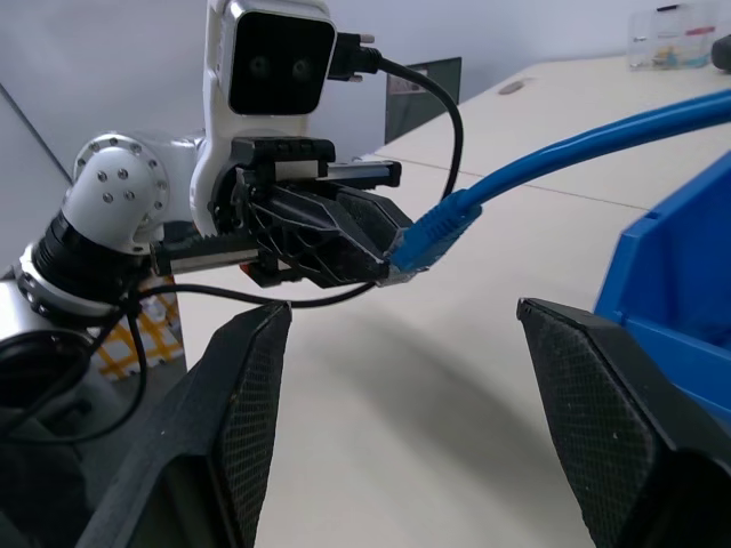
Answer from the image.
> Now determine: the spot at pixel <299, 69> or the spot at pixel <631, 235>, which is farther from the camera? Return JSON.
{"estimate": "spot at pixel <631, 235>"}
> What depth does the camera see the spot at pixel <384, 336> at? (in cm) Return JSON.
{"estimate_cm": 34.9}
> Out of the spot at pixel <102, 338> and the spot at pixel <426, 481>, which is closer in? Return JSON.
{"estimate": "spot at pixel <426, 481>"}
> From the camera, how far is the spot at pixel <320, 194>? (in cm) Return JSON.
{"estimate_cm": 18.3}
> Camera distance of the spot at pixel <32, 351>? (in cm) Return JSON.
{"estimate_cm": 27.6}
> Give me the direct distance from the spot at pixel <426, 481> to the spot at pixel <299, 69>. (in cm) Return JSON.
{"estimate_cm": 21.0}
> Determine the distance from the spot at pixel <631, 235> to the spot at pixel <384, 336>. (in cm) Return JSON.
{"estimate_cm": 19.0}
